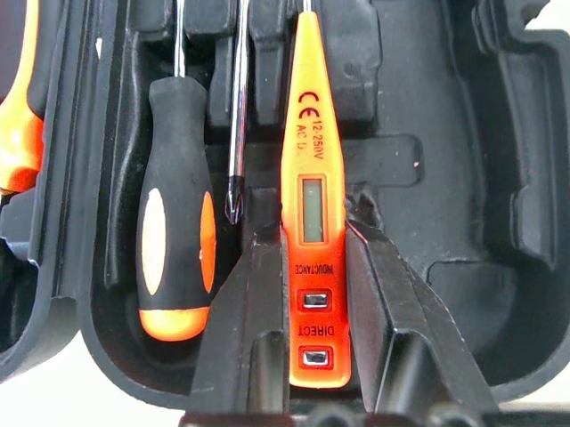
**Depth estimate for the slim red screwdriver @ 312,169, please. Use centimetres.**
roughly 9.0 cm

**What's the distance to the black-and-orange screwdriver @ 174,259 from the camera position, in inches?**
roughly 3.9 in

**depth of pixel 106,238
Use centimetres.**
roughly 10.2 cm

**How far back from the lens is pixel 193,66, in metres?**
roughly 0.119 m

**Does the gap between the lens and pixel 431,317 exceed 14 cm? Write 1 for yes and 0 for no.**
0

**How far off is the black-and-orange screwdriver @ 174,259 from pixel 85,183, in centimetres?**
roughly 3.5 cm

